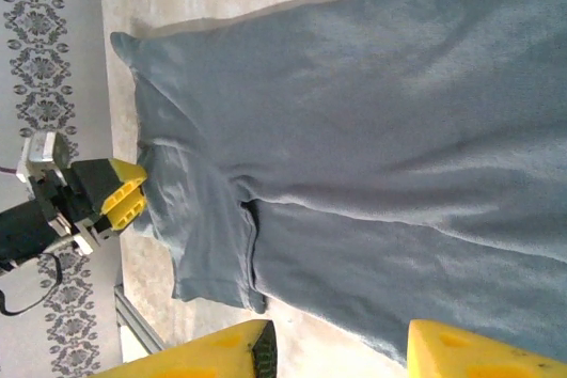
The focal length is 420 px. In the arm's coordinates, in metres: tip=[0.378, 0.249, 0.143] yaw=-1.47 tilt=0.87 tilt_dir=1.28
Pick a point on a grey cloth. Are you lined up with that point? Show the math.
Grey cloth: at (449, 145)
Spot straight below the gripper: (561, 231)
Offset right in the image ~ -0.057 m
Offset up in the image ~ 0.034 m
Image right, in the arm's axes = (cos(yaw), sin(yaw)) = (cos(-1.47), sin(-1.47)) = (0.101, -0.995)
Image up, in the arm's axes = (-sin(yaw), cos(yaw)) = (0.995, 0.101)
Move = offset right * image right + offset up * image up = -0.057 * (0.101, -0.995) + 0.034 * (0.995, 0.101) = (0.028, 0.060) m
Goal = tip + move = (0.378, 0.249) + (0.028, 0.060) = (0.406, 0.309) m
Distance to move = sqrt(0.028**2 + 0.060**2) = 0.066 m
Lined up (within 0.02 m)? 0.066 >= 0.02, so no
